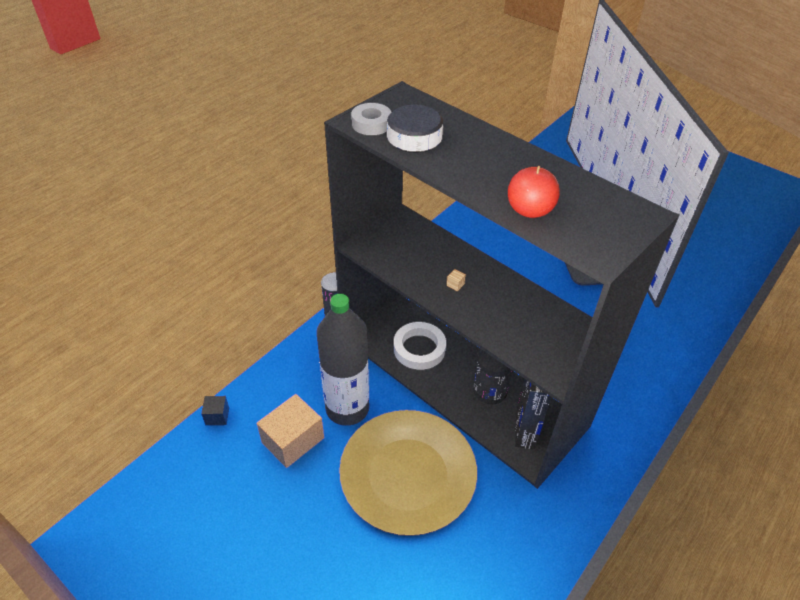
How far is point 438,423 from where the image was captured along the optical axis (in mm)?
1266

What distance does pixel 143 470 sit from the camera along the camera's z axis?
1.211 meters

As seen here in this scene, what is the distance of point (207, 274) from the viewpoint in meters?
2.413

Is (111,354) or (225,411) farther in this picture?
(111,354)

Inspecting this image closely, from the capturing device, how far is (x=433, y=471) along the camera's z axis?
1215 mm

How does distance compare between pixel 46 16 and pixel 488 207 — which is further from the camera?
pixel 46 16

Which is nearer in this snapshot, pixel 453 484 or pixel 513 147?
pixel 513 147

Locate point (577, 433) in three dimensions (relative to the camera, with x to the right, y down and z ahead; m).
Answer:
(0.327, 0.246, 1.211)

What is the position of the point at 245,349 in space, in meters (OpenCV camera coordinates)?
(-0.511, 0.164, 2.176)

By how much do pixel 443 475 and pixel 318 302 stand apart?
3.993 feet

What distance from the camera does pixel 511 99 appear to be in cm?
329.4

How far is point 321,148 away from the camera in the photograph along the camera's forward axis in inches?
117.11

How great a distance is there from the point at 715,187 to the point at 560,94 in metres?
0.922

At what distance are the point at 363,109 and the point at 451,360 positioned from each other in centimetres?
57.8

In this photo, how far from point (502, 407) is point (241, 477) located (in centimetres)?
51.7

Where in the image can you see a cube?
(215,410)

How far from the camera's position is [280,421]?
1.206 metres

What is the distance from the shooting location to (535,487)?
3.937 feet
